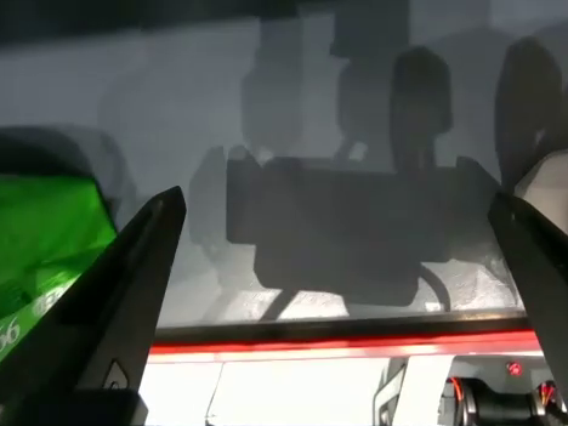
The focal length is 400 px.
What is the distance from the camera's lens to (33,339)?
0.256 feet

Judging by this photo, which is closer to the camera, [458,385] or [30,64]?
[30,64]

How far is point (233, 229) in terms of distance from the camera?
182mm

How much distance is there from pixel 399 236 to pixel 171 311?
0.11m

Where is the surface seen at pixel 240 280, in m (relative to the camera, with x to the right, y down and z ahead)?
(-0.019, 0.031, 0.183)

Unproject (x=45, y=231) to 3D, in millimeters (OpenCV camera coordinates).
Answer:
(-88, 7, 154)

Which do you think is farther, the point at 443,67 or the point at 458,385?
the point at 458,385

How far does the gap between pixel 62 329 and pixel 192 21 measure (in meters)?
0.15

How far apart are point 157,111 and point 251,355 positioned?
11.9 centimetres

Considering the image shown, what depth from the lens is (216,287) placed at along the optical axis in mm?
185

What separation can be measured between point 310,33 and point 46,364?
0.15 m

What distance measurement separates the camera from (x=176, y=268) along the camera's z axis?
18.6 cm

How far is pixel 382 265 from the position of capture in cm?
17.3

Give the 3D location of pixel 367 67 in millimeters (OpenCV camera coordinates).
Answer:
(36, -62, 170)

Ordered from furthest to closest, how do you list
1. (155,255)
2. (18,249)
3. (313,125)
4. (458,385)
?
1. (458,385)
2. (313,125)
3. (18,249)
4. (155,255)

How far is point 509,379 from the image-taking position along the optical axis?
2.298 feet

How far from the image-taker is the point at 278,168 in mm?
178

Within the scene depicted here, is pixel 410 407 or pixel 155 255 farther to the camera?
pixel 410 407

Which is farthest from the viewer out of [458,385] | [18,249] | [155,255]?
[458,385]

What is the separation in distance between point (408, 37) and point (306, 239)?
0.10 meters

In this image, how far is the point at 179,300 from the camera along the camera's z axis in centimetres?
18.8

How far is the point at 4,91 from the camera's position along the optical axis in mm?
199

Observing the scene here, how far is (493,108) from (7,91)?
222 mm
